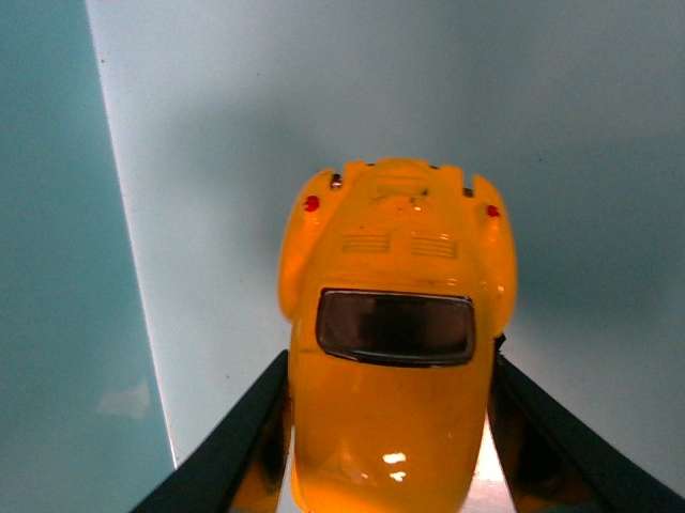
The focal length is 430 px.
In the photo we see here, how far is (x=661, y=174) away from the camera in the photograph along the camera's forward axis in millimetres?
119

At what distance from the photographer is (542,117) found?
12.3cm

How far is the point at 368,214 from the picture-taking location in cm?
8.0

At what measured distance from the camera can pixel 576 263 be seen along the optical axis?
0.13 metres

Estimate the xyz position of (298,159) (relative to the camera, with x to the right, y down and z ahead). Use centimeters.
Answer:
(-1.4, -3.4, 13.9)

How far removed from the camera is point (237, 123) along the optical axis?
0.471 ft

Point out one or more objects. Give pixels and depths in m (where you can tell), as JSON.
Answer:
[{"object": "teal bin", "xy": [48, 278]}, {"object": "yellow beetle toy", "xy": [395, 246], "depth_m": 0.076}]

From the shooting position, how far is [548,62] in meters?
0.12

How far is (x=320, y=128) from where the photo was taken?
0.14m

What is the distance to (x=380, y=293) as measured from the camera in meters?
0.07

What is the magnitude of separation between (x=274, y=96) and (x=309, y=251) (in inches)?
3.07

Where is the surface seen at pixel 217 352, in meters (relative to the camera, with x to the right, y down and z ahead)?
(-0.045, 0.033, 0.156)

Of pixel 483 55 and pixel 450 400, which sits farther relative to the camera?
pixel 483 55

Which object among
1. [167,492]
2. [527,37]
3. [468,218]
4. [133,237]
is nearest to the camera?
[167,492]

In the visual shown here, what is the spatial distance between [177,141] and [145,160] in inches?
0.57

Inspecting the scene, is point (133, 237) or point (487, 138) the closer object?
point (487, 138)

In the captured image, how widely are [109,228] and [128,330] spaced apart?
36mm

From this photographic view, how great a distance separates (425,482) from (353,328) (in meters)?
0.03
